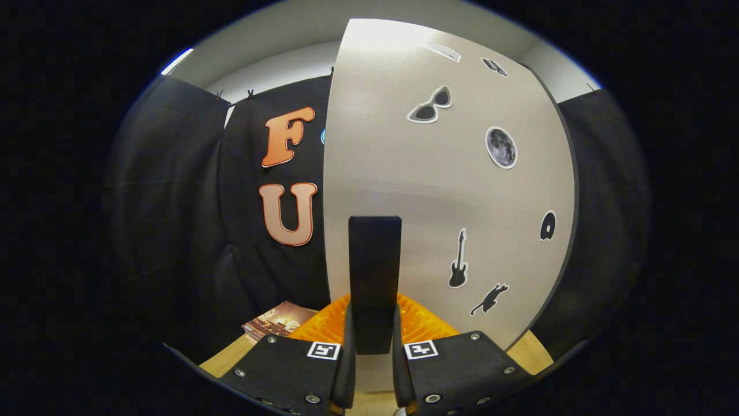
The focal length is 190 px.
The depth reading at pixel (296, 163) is 73 centimetres.
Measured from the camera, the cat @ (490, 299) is 17 centimetres away.
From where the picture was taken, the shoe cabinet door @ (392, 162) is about 16 centimetres away.
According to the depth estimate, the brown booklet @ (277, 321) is 49 centimetres from the camera.
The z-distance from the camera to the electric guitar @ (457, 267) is 17 centimetres.
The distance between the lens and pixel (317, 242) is 75 centimetres.
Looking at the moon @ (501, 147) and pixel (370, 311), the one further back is the moon @ (501, 147).
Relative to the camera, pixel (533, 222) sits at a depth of 16 centimetres.
